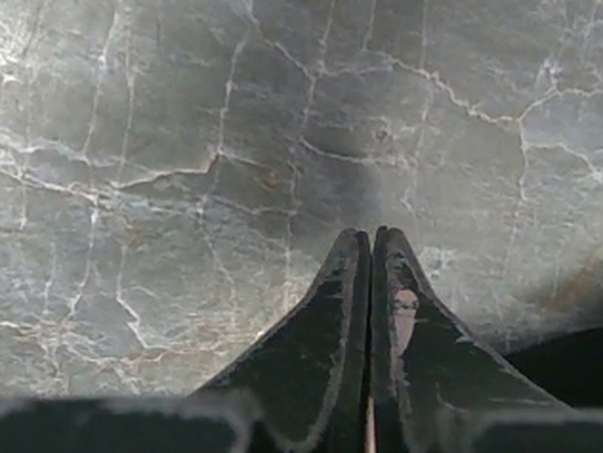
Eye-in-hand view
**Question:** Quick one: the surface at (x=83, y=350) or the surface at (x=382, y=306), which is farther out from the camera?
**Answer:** surface at (x=83, y=350)

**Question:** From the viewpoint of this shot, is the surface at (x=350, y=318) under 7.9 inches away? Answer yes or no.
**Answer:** Yes

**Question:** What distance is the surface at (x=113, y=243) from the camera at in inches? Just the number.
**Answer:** 6

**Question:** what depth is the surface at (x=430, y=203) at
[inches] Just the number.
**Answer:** 6

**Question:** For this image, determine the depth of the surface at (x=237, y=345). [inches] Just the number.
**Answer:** 7

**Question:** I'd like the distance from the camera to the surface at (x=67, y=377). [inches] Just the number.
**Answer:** 7

